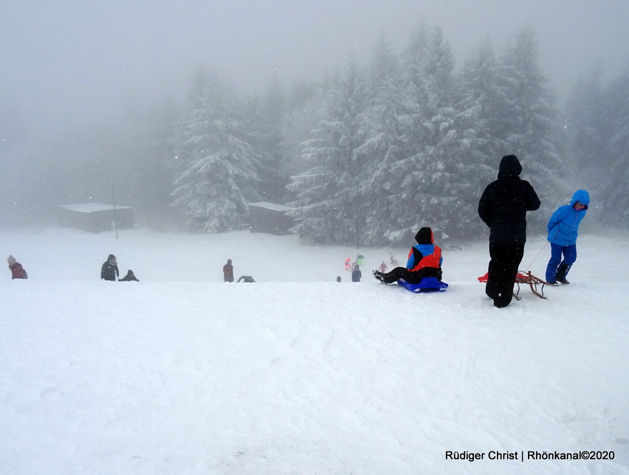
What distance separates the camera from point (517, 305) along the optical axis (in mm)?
5297

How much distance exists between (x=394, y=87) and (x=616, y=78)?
2335 centimetres

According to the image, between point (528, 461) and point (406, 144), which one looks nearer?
point (528, 461)

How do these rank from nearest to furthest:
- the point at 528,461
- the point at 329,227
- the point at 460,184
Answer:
the point at 528,461
the point at 460,184
the point at 329,227

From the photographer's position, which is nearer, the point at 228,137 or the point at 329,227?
the point at 329,227

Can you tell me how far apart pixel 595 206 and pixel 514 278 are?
104 ft

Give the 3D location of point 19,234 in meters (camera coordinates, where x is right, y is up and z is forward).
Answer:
(-25.64, 0.22, 31.56)

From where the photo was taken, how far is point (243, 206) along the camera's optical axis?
3272 centimetres

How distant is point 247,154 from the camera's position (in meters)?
33.9

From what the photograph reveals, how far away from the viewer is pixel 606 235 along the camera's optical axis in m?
23.0

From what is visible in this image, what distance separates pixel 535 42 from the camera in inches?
922

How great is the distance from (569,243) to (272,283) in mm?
5621

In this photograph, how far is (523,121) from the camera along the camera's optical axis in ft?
76.4

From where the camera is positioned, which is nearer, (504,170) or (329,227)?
(504,170)

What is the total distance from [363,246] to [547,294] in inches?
768

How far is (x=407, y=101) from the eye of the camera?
74.9 feet

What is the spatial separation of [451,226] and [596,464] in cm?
2076

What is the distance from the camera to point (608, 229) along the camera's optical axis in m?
26.4

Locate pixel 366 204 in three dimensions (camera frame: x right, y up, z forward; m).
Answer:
(3.62, 2.29, 25.05)

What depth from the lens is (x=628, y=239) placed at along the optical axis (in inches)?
837

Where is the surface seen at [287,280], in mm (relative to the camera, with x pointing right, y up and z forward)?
(-1434, -2279, 19031)

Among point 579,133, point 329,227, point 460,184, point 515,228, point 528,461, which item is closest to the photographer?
point 528,461

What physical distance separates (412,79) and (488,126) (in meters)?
5.98
